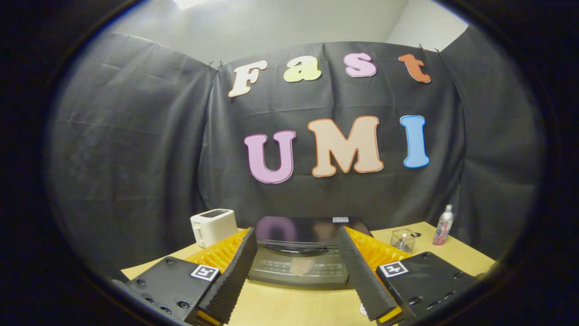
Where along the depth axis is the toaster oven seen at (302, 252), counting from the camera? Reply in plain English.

About 12.1 in.

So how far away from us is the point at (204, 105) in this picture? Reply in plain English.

Estimated at 40.7 in.

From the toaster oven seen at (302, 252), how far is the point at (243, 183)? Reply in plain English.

Somewhere around 27.2 in.

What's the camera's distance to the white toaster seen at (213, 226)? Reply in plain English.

It's roughly 22.5 in from the lens.

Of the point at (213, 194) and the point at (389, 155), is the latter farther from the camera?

no

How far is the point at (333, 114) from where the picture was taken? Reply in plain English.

Roughly 31.3 in from the viewpoint.

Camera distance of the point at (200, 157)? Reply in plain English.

The camera is 39.3 in from the point at (200, 157).

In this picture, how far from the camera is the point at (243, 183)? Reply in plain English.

Estimated at 36.5 in.

